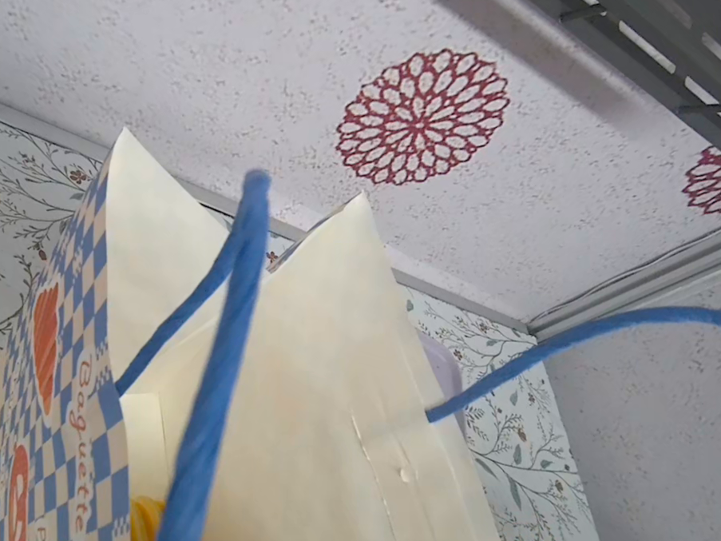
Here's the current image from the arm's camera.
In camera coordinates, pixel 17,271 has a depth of 39.3 cm.
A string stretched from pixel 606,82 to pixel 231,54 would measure 37.4 cm.
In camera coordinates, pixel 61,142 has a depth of 48.8 cm.
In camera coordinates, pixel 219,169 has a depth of 62.1 cm.
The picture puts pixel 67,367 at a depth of 16.9 cm.
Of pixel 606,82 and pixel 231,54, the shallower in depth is pixel 231,54.
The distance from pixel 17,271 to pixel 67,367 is 29.1 cm.
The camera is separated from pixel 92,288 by 16.3 cm.
